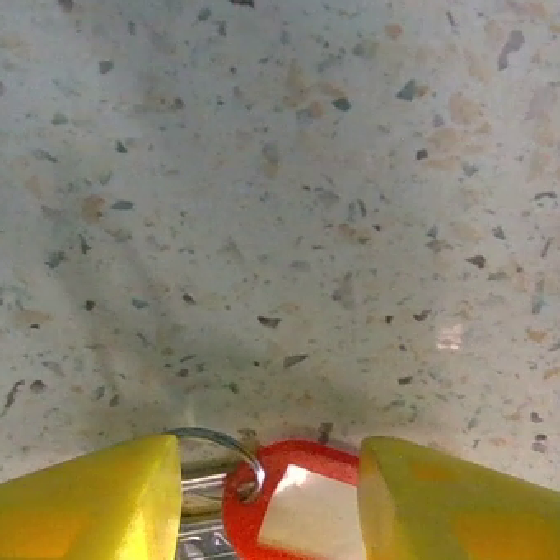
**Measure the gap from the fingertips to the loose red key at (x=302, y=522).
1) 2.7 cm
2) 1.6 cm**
2

